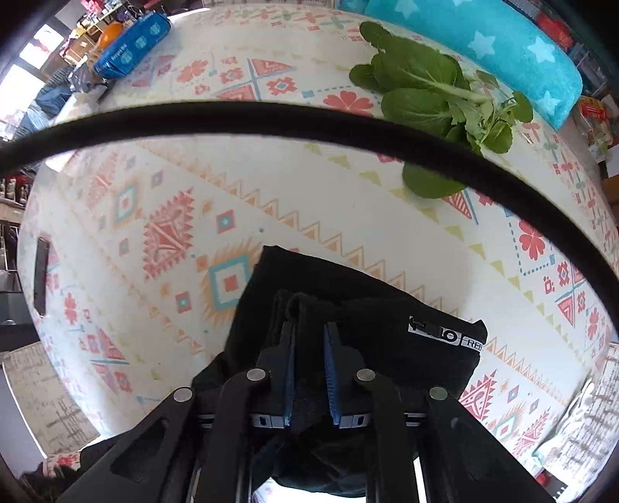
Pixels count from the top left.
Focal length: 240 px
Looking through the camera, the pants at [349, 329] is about 5 in away.
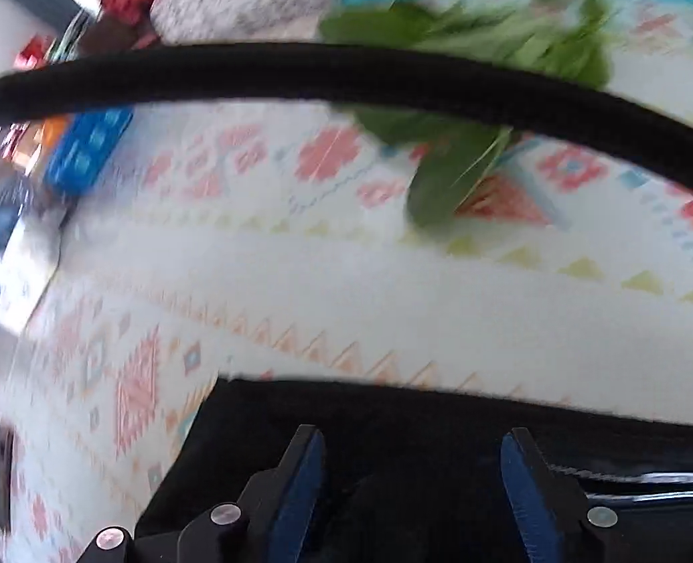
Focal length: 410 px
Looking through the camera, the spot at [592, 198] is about 7 in away.
